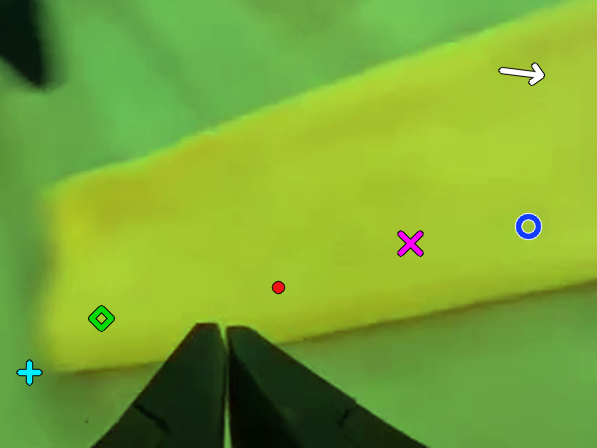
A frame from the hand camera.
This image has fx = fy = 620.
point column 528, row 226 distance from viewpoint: 9 inches
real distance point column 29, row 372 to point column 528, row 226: 8 inches
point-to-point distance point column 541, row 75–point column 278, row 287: 5 inches
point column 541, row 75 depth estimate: 10 inches
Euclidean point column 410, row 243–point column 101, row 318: 5 inches
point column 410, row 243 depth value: 9 inches
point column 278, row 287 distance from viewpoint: 9 inches
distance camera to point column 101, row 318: 9 inches
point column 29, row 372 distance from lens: 10 inches
